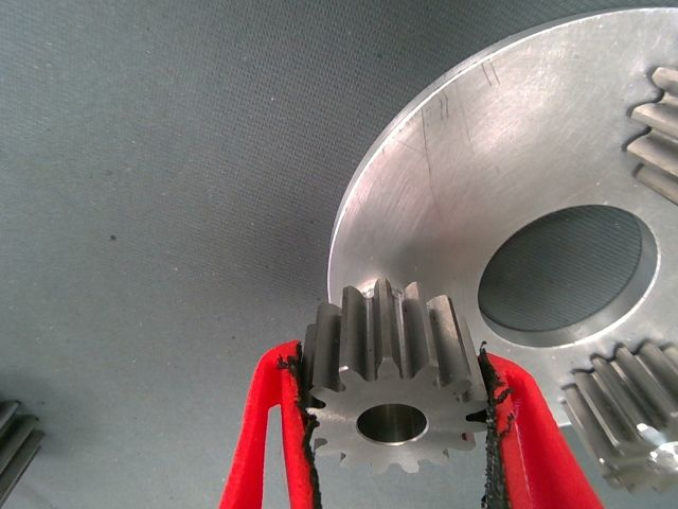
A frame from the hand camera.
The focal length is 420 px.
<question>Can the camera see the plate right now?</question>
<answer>yes</answer>
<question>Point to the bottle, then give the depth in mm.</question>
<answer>No bottle in view, so I can't say.</answer>
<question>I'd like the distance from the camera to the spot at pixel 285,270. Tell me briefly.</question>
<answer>126 mm.</answer>
